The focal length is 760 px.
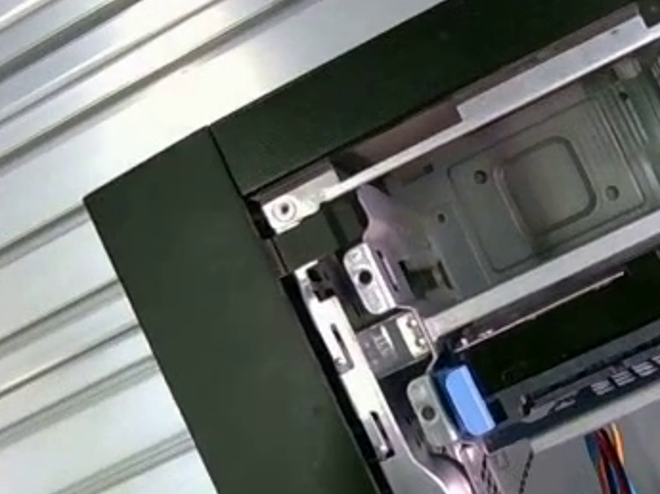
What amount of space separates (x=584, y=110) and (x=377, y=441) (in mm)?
206

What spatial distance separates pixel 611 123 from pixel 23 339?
0.295 meters

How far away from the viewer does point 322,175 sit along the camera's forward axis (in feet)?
0.580

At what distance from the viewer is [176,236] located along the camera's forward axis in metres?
0.178

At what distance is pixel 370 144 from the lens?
17.3 cm

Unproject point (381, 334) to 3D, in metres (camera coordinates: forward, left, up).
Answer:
(0.185, -0.013, -0.021)

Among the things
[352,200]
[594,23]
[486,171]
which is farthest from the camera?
[486,171]

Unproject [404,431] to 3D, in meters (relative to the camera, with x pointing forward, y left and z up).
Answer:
(0.173, -0.017, -0.043)

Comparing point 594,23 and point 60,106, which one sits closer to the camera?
point 594,23

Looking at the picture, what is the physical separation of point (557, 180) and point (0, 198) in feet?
0.877

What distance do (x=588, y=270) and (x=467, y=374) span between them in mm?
39

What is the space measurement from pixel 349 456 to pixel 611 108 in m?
0.216

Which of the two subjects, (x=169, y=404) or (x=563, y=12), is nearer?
(x=563, y=12)

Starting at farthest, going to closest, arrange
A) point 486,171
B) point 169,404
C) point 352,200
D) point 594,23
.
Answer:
point 169,404
point 486,171
point 352,200
point 594,23

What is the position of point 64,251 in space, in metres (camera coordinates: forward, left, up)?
(0.381, 0.128, -0.003)

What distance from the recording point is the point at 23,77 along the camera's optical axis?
0.386m

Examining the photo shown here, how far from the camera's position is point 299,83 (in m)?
0.171

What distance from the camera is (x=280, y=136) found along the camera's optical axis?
17.3 cm

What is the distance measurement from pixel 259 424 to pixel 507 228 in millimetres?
185

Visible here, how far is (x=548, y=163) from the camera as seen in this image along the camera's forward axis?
32.4cm

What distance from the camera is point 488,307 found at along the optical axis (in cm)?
18.1

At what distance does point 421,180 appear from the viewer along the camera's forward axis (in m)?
0.333

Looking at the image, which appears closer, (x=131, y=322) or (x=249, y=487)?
(x=249, y=487)
